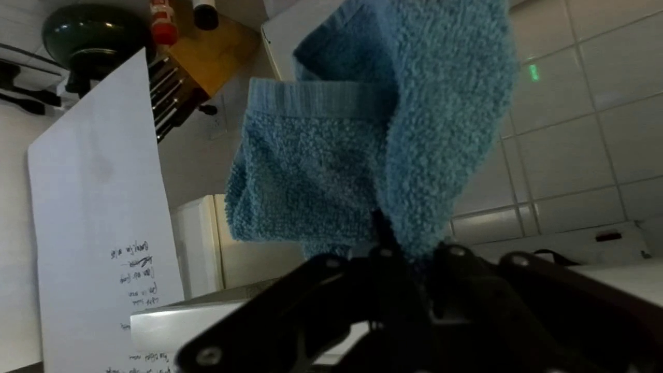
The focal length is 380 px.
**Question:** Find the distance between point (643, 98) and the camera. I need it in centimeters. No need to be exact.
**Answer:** 55 centimeters, roughly.

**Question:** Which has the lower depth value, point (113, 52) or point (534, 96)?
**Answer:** Pretty sure it's point (534, 96).

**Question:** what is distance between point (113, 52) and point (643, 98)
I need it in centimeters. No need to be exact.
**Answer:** They're about 97 centimeters apart.

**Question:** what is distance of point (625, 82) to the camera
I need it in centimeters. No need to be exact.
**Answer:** That's 56 centimeters.

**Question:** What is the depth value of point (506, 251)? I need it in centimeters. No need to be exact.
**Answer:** I'd estimate 63 centimeters.

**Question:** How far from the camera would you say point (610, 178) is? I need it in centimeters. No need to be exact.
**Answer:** 57 centimeters.

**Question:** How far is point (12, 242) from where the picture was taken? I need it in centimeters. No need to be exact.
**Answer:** Point (12, 242) sits about 98 centimeters away.

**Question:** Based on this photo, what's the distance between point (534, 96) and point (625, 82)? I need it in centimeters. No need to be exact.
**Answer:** Approximately 12 centimeters.

